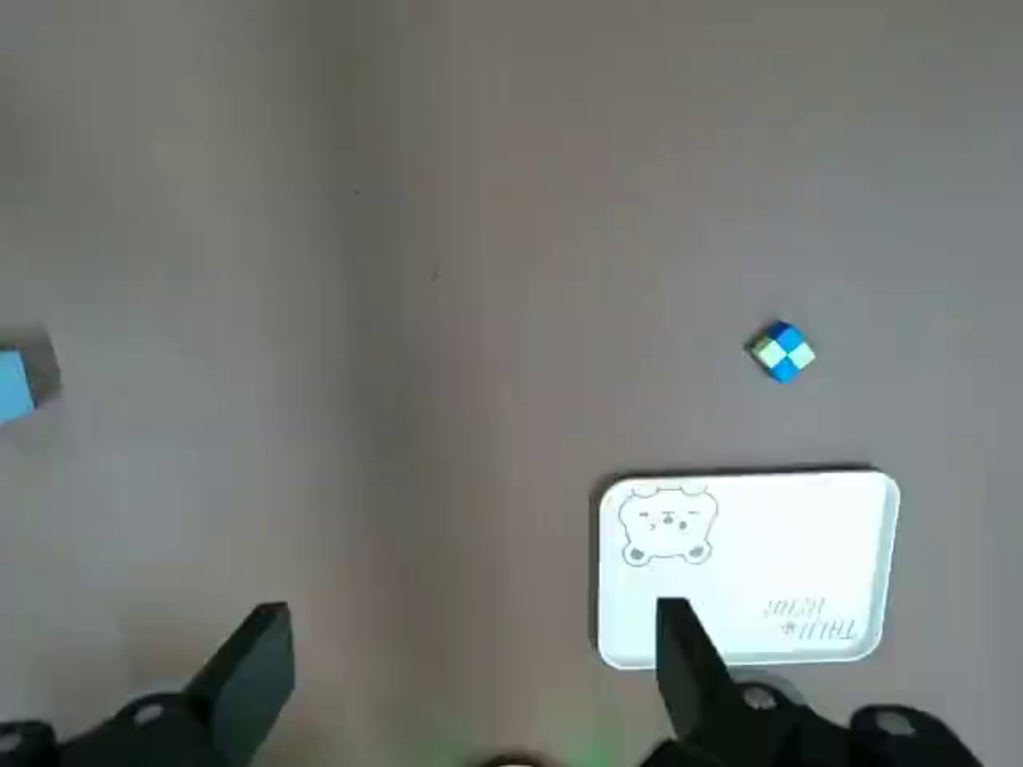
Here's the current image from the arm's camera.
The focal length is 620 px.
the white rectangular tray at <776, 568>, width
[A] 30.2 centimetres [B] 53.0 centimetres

A

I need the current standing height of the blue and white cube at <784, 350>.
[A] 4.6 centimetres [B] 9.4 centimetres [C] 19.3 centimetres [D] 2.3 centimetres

D

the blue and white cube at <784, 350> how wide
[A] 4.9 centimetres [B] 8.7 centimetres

A

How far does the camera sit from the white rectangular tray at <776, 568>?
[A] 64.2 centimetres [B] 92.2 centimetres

A

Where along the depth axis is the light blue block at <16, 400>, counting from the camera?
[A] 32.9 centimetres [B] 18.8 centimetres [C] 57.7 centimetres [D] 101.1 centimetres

C

